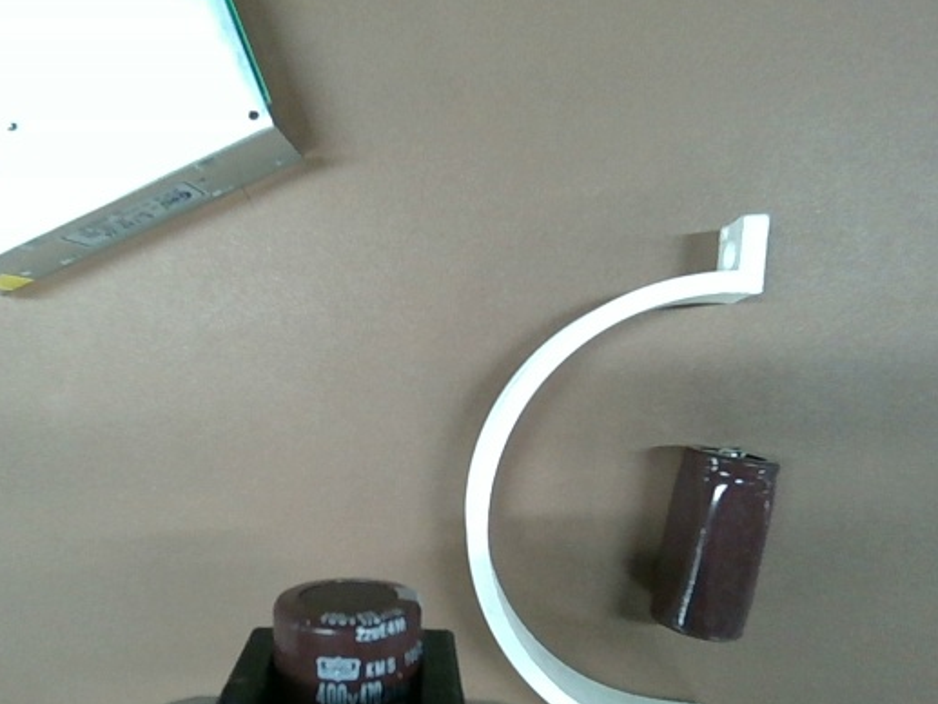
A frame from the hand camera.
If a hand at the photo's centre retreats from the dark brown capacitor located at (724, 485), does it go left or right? left
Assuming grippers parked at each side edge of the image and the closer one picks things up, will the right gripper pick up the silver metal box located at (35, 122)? no
